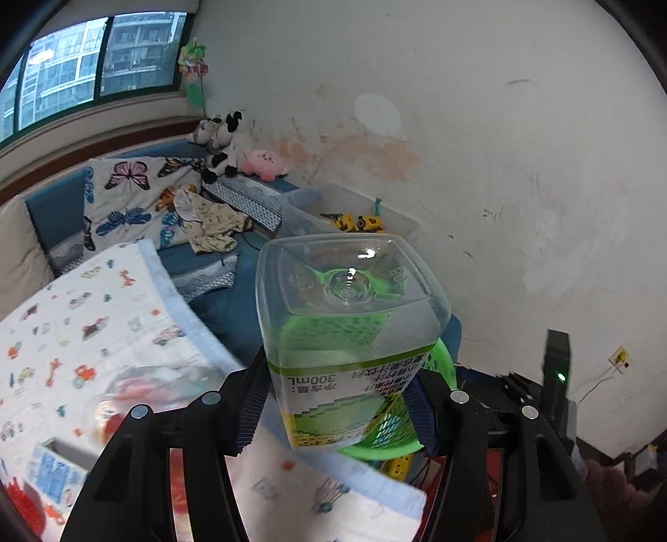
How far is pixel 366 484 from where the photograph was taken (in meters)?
0.211

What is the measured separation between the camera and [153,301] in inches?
12.99

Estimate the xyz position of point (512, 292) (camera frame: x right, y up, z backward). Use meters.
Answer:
(0.657, -0.033, -0.770)

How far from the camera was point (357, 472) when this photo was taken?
220 mm

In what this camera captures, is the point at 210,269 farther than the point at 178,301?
Yes

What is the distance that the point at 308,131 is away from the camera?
95.5cm

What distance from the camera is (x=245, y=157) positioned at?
1.033 metres

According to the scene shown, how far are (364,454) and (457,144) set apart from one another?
85.6 cm

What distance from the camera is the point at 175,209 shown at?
2.928ft

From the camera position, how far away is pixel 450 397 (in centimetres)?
7.6

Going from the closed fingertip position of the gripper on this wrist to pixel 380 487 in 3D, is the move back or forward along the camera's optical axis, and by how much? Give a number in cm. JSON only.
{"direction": "forward", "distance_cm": 7.9}

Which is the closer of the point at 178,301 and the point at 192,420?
the point at 192,420

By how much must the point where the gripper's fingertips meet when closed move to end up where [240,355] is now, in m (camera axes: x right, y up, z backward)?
(-0.243, -0.153, -0.499)

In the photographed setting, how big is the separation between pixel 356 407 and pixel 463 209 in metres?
0.851

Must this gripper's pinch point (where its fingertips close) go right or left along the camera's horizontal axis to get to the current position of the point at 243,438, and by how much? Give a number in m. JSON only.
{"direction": "left", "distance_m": 0.028}

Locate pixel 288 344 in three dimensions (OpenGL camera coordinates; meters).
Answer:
(-0.012, -0.016, -0.065)

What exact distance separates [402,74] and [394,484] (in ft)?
3.440

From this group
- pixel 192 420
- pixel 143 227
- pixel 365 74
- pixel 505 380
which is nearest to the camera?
pixel 192 420

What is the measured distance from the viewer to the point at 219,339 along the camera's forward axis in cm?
64.3

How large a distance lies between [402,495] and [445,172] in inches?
34.03

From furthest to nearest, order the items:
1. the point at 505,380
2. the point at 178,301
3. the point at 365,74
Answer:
the point at 365,74 > the point at 178,301 > the point at 505,380

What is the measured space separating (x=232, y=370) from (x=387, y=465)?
0.446m

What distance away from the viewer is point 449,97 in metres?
0.602

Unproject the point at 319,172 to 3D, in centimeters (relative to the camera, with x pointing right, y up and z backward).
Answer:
(-5.8, 47.4, -102.7)

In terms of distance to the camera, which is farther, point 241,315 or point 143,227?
point 143,227

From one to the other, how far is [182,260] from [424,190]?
91.1 cm

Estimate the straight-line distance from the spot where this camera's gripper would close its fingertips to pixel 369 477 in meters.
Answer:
0.198
